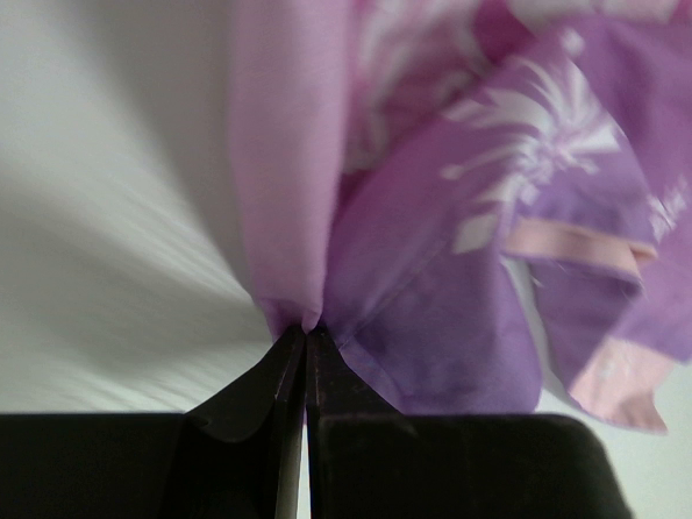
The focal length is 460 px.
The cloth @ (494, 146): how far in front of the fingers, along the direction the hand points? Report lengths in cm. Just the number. 5
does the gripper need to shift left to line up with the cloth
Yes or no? no
